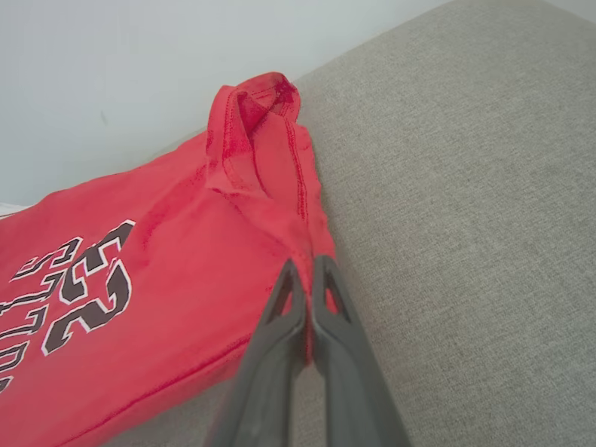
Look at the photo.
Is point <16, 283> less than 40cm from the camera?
Yes
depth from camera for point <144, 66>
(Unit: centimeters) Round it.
Approx. 49cm
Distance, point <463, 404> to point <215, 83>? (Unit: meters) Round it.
Approx. 0.49m
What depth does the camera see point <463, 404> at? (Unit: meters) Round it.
Approx. 0.16m
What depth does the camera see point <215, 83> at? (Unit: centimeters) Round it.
Approx. 52cm
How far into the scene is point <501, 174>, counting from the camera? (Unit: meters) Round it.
Approx. 0.22m
